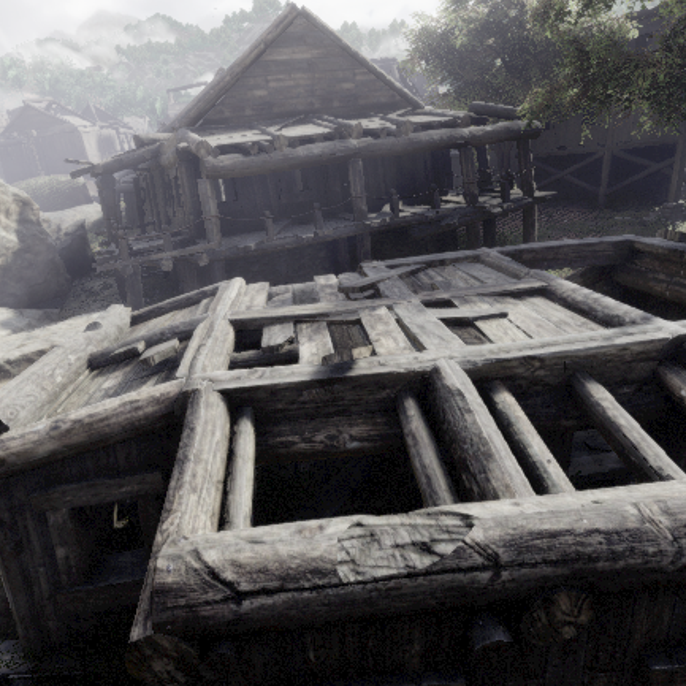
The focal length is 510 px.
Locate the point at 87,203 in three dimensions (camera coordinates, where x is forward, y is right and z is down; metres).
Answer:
(40.62, -21.04, -11.40)

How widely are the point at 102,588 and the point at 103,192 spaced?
17.0 metres

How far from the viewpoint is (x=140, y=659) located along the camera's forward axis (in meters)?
2.60

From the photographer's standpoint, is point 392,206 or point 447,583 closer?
point 447,583

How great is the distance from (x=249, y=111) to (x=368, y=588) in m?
16.2

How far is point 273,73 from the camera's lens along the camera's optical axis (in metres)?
16.1

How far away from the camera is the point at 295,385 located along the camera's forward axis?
180 inches

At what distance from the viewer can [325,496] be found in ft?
25.4

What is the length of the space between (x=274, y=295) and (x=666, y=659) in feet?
21.4

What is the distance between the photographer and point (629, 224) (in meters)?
26.1

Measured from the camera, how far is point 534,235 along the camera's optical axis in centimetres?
1897

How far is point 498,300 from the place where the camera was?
6646 millimetres

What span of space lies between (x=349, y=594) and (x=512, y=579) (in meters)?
0.85

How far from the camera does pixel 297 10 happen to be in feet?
52.1

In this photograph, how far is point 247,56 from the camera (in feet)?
51.0

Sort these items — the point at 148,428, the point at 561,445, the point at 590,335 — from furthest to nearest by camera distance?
the point at 561,445, the point at 590,335, the point at 148,428

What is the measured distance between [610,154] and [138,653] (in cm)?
3257

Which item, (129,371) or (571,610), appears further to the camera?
(129,371)

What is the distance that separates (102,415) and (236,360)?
165cm

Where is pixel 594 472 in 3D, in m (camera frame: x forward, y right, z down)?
(8.03, 3.80, 2.01)

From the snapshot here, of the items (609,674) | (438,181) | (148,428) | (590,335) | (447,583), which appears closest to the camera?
(447,583)

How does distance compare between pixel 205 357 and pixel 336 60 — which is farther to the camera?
pixel 336 60

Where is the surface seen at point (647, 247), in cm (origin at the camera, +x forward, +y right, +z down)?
(887, 485, -150)
